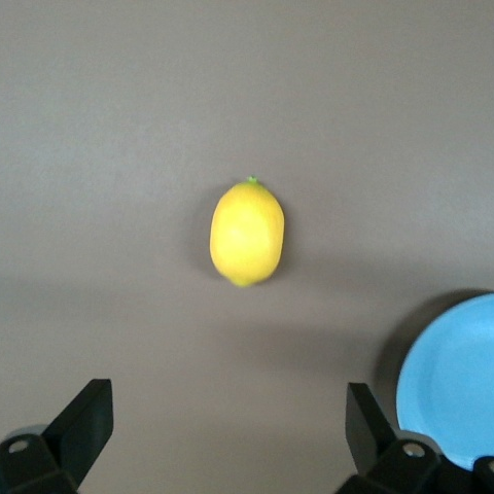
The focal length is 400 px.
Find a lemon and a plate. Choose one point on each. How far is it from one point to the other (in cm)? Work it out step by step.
Lemon: pixel (248, 216), depth ≈ 31.9 cm
Plate: pixel (491, 376), depth ≈ 38.1 cm
Gap across the image ≈ 27.6 cm
Depth gap = 38.1 − 31.9 = 6.2 cm
Straight-line distance = √(gap across the image² + depth gap²) = √(27.6² + 6.2²) = 28.3 cm
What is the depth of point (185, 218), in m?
0.37
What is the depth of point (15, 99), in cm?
35.7
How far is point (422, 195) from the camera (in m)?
0.37
